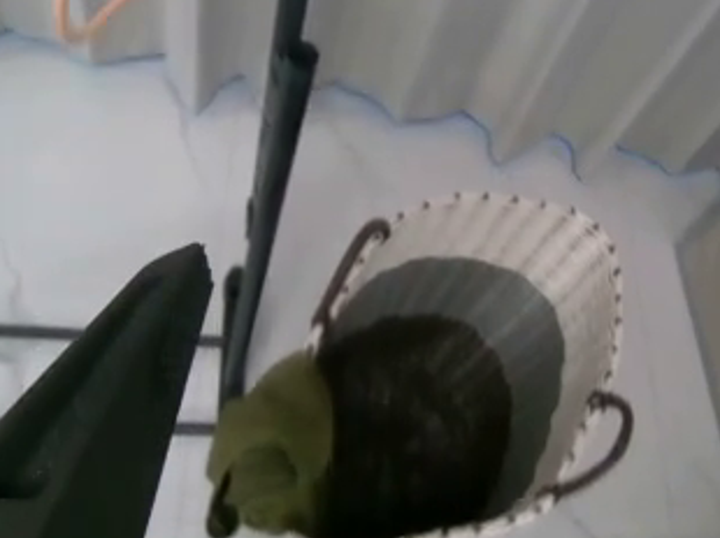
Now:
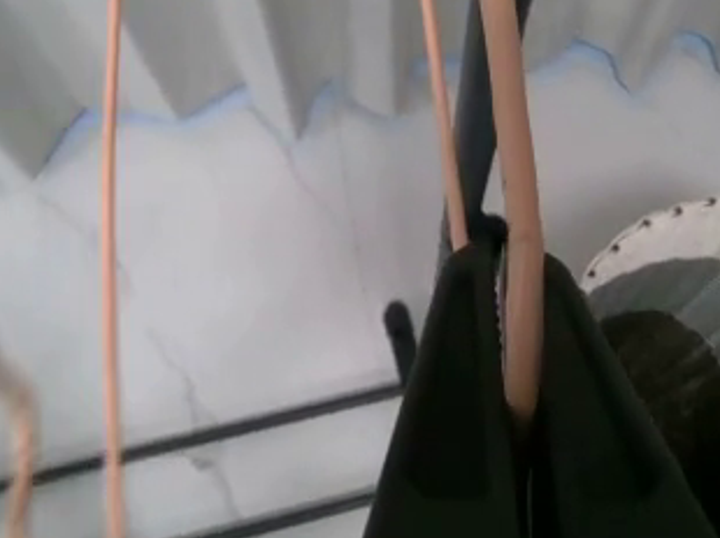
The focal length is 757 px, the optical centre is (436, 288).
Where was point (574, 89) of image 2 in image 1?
[449, 147]
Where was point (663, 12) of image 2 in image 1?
[532, 98]
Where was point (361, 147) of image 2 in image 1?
[251, 138]
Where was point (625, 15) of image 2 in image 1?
[504, 96]
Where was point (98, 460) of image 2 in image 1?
out of view
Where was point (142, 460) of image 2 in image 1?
out of view
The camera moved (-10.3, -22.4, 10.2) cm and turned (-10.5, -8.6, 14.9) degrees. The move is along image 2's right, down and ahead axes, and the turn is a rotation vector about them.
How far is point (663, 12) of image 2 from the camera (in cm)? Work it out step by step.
In image 1: (532, 98)
Lens distortion: small
Without the rotation = (532, 98) rotated by (10.5, 8.6, -14.9) degrees = (583, -101)
Disparity in y = -101 − 12 = -113 px
Pixels from centre = -101 − 288 = -389 px
Depth = (focal length × move down − pixels from centre × move ahead) ÷ disparity = (757 × (-22.4) − (-389) × 10.2) ÷ (-113) = (-16956.8 − (-3967.8)) ÷ (-113) = -12989 ÷ (-113) = 114.9 cm
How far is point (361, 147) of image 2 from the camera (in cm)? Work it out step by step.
In image 1: (251, 138)
Lens distortion: small
Without the rotation = (251, 138) rotated by (10.5, 8.6, -14.9) degrees = (310, 35)
Disparity in y = 35 − 147 = -112 px
Pixels from centre = 35 − 288 = -253 px
Depth = (focal length × move down − pixels from centre × move ahead) ÷ disparity = (757 × (-22.4) − (-253) × 10.2) ÷ (-112) = (-16956.8 − (-2580.6)) ÷ (-112) = -14376.2 ÷ (-112) = 128.4 cm
